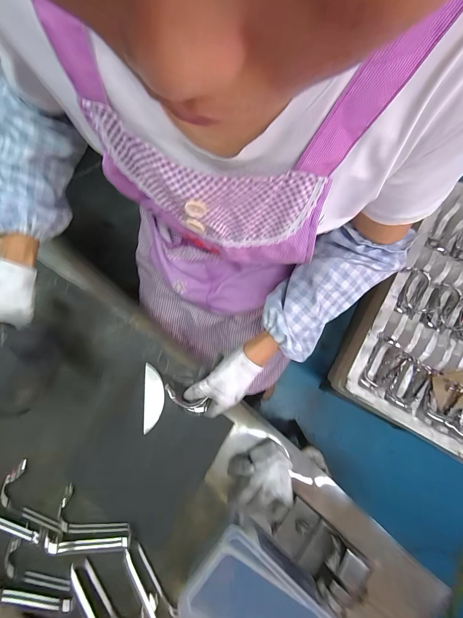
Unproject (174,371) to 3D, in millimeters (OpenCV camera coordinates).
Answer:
(-96, 105, 466)

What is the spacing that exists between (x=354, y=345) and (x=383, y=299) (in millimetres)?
116

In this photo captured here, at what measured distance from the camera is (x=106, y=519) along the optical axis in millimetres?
394

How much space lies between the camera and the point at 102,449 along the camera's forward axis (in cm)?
42.3

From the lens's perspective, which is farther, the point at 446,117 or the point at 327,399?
the point at 327,399

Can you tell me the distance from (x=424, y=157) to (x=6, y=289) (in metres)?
0.472

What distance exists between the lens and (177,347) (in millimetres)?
480

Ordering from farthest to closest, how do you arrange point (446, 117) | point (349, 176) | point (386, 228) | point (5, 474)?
point (5, 474), point (386, 228), point (349, 176), point (446, 117)

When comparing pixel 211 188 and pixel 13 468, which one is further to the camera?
pixel 13 468

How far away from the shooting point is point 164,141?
9.38 inches

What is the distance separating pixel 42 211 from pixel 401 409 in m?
0.701

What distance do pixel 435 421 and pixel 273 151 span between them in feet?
2.079

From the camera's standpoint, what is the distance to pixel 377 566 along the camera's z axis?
392 mm

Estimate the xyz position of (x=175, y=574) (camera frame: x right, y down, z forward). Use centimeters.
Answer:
(-7.9, 37.5, 38.9)

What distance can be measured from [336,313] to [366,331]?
0.721 feet

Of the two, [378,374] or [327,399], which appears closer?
[378,374]

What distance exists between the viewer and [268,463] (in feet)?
1.234

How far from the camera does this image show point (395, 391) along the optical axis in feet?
1.896

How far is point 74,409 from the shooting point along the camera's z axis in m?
0.445

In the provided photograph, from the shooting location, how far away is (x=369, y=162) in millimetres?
220

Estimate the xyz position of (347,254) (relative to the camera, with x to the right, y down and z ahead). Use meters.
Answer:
(0.157, -0.073, 0.373)

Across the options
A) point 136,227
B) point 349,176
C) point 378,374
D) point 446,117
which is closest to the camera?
point 446,117

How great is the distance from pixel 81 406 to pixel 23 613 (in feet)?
0.885
